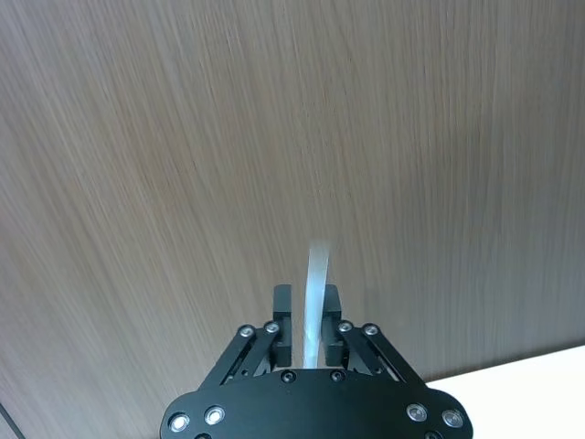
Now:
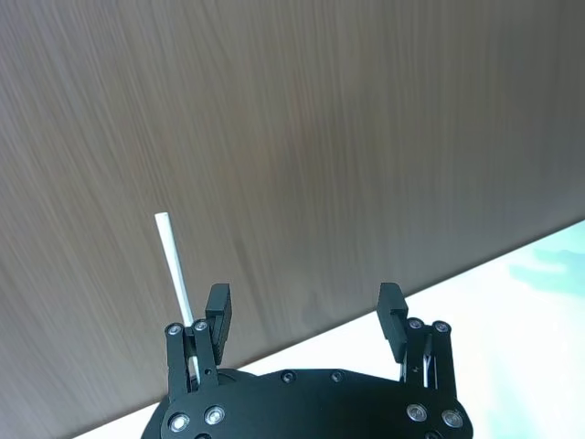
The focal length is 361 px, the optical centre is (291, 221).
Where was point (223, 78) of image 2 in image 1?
[347, 87]
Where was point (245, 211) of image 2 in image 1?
[356, 241]
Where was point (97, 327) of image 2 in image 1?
[189, 345]
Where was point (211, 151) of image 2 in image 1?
[325, 172]
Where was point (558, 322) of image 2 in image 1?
out of view
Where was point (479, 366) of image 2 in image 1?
out of view
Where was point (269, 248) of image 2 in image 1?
[378, 283]
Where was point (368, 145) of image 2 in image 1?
[520, 171]
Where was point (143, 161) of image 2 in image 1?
[250, 180]
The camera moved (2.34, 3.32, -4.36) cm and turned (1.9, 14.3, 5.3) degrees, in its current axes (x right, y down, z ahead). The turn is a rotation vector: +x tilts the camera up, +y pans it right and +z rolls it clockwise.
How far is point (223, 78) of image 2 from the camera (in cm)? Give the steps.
Same point in image 1: (347, 87)
Lens distortion: small
Corrected for the turn = (347, 87) rotated by (-1.9, -14.3, -5.3) degrees = (244, 101)
Shift in y = 101 − 78 = 23 px
Pixels from centre = 101 − 221 = -120 px
Depth = (focal length × move down − pixels from centre × move ahead) / shift = (361 × 3.32 − (-120) × (-4.36)) / 23 = (1198.52 − 523.2) / 23 = 675.32 / 23 = 29.4 cm
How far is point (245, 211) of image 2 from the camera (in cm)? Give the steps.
Same point in image 1: (356, 241)
Lens distortion: small
Corrected for the turn = (356, 241) rotated by (-1.9, -14.3, -5.3) degrees = (267, 251)
Shift in y = 251 − 211 = 40 px
Pixels from centre = 251 − 221 = 30 px
Depth = (focal length × move down − pixels from centre × move ahead) / shift = (361 × 3.32 − 30 × (-4.36)) / 40 = (1198.52 − (-130.8)) / 40 = 1329.32 / 40 = 33.2 cm
